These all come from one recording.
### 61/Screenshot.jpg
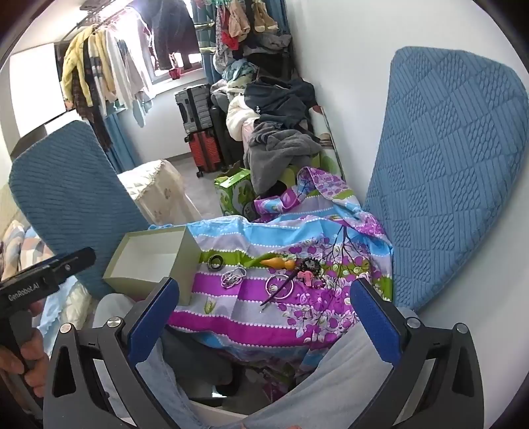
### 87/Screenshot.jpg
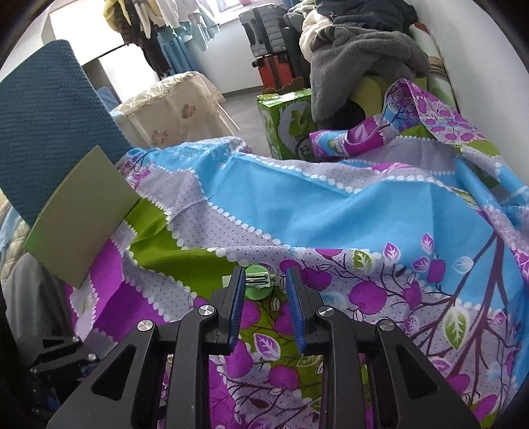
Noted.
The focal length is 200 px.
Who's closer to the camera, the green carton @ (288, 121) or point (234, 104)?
green carton @ (288, 121)
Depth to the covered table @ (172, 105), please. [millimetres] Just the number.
536
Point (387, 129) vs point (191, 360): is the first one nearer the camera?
no
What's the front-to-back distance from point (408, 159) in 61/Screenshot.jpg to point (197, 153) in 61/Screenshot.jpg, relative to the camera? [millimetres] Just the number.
1375
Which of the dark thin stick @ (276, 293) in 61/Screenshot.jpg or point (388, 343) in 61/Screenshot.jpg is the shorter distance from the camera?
point (388, 343) in 61/Screenshot.jpg
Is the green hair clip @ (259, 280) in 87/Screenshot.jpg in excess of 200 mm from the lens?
no
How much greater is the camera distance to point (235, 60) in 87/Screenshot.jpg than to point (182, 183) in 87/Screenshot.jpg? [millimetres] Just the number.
1446
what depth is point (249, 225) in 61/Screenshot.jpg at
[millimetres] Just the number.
600
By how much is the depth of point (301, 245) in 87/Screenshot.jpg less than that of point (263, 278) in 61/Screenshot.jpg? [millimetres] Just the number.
326
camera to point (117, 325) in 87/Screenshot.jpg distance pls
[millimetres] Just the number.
132
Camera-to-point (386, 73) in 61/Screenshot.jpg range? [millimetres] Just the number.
344
